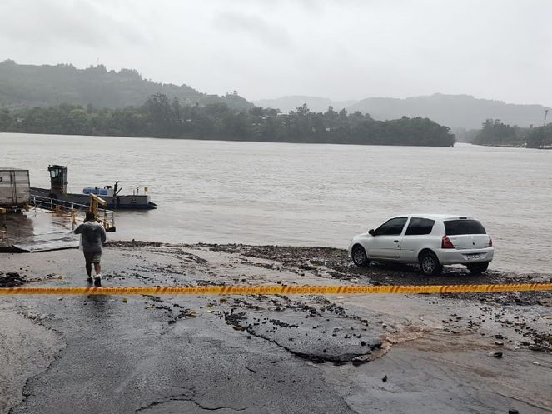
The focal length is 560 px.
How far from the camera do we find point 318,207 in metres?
48.4

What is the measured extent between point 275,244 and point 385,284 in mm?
13888

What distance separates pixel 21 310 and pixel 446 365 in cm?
698

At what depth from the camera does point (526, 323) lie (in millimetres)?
9645

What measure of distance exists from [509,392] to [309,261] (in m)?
12.2

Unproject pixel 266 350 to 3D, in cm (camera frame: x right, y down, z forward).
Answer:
(-14, 199, 778)

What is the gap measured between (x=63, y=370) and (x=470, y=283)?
10.1 meters

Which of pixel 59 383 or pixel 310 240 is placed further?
pixel 310 240

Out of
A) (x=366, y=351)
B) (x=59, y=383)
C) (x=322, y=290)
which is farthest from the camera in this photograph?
(x=322, y=290)

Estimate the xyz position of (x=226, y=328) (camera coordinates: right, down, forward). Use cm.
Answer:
(-77, 190, 875)

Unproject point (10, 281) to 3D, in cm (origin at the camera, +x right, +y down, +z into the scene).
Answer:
(-547, 155, 1174)

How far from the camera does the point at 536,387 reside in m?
6.64

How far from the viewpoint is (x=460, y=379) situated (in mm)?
6901

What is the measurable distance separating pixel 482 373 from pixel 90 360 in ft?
16.6

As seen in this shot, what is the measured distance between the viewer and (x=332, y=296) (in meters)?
11.3

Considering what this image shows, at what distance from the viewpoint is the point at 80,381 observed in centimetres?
667

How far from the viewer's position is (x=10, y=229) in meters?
23.3

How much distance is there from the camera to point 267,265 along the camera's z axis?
17.3m

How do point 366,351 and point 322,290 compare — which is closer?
point 366,351

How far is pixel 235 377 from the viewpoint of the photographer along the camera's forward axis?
268 inches

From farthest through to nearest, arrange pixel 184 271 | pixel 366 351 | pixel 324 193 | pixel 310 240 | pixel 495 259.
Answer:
pixel 324 193 → pixel 310 240 → pixel 495 259 → pixel 184 271 → pixel 366 351

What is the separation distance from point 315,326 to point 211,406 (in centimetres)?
325
